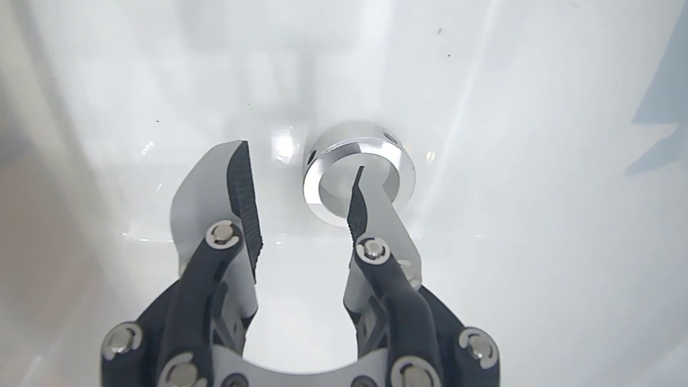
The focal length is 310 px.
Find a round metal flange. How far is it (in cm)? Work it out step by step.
Pixel: (350, 146)
Opposite edges: (303, 187), (407, 154)
Size in pixels = sqrt((407 - 303)**2 + (187 - 154)**2) = 109 px
Real size ~ 4.6 cm
Distance from the camera = focal length * real size / size in pixels = 310 * 4.6 / 109 = 13.1 cm
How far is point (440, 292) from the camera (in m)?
0.20
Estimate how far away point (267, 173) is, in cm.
14.8
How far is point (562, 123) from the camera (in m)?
0.14
